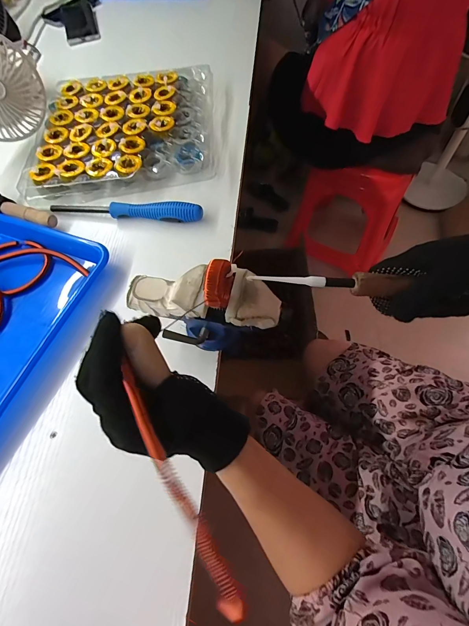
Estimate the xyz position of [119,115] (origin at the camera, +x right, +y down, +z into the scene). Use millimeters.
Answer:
(-198, -341, 544)

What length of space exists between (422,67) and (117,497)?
1.15 meters

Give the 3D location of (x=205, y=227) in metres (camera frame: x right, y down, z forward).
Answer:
(-0.042, -0.123, 0.454)

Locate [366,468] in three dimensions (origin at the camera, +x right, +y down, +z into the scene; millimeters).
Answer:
(190, 224, 453)

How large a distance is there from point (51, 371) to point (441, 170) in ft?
5.35

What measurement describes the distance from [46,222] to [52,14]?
2.498 feet

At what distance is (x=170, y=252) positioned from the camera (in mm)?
451

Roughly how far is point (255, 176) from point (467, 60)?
2.957 feet

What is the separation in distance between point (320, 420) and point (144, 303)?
40.5 centimetres

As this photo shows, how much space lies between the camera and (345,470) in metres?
0.48

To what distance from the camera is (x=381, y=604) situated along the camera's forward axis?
209mm

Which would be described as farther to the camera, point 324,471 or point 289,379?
point 289,379

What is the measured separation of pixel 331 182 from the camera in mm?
953

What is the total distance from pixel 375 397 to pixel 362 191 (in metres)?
0.65

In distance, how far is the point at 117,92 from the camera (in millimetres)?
563

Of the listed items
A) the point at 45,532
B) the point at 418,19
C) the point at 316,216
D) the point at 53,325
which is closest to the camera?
the point at 45,532

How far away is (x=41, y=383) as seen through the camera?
37.7cm

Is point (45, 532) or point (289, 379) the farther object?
point (289, 379)

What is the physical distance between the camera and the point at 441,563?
0.771 feet

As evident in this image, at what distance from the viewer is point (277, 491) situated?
0.25 metres

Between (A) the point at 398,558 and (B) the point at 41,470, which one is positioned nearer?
(A) the point at 398,558

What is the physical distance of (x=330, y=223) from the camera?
1385mm

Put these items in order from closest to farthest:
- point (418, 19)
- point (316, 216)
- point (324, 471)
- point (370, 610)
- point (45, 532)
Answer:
point (370, 610) < point (45, 532) < point (324, 471) < point (418, 19) < point (316, 216)
